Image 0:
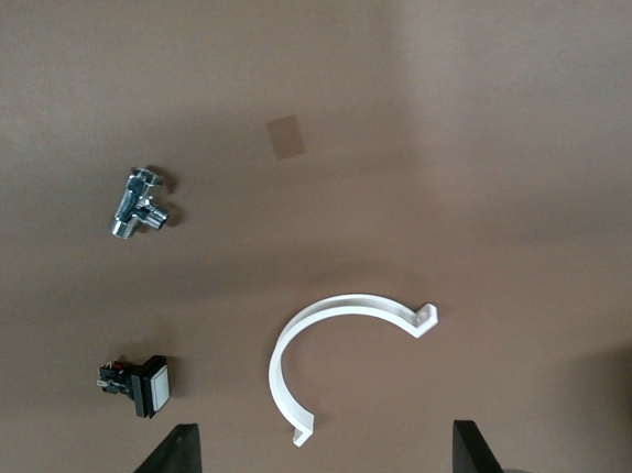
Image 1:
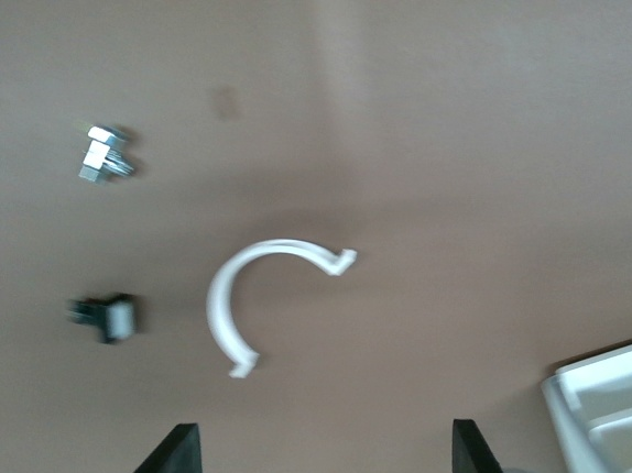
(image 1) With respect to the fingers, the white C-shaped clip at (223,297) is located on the left.
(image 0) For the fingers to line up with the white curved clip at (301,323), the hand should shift 0.038 meters left.
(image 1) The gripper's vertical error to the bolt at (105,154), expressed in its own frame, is 0.153 meters up.
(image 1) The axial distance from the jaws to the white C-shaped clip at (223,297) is 0.310 meters.
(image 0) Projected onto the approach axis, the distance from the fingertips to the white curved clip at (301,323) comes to 0.213 meters.
